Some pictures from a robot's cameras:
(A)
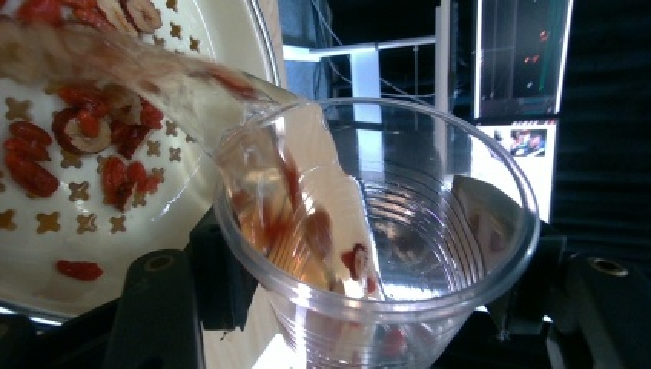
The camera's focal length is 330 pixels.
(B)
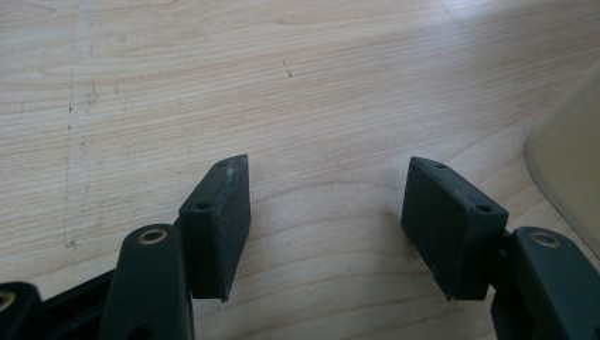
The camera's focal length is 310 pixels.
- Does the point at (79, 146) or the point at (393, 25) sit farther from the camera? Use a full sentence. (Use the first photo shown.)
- Comparing the point at (79, 146) with the point at (393, 25), the object at greater depth is the point at (393, 25).
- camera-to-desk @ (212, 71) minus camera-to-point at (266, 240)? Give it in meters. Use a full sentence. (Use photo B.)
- Behind the point at (266, 240), at a greater camera distance, sits the desk @ (212, 71), by 0.040 m.
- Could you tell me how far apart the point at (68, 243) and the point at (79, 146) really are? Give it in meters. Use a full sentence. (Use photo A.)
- Taking depth into account, the point at (68, 243) and the point at (79, 146) are 0.031 m apart.
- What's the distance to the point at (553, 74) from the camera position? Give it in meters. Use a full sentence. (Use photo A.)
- As far as I can tell, the point at (553, 74) is 1.437 m from the camera.
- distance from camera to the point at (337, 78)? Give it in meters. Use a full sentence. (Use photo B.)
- The camera is separated from the point at (337, 78) by 0.142 m.
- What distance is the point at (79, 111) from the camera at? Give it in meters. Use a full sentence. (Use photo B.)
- The point at (79, 111) sits 0.135 m from the camera.
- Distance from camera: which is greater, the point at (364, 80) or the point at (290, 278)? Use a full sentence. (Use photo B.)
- Looking at the point at (364, 80) and the point at (290, 278), the one further back is the point at (364, 80).
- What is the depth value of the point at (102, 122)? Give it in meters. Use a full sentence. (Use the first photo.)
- From where the picture was taken, the point at (102, 122) is about 0.108 m away.
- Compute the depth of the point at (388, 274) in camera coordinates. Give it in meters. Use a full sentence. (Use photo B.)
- Seen from the camera, the point at (388, 274) lies at a depth of 0.099 m.
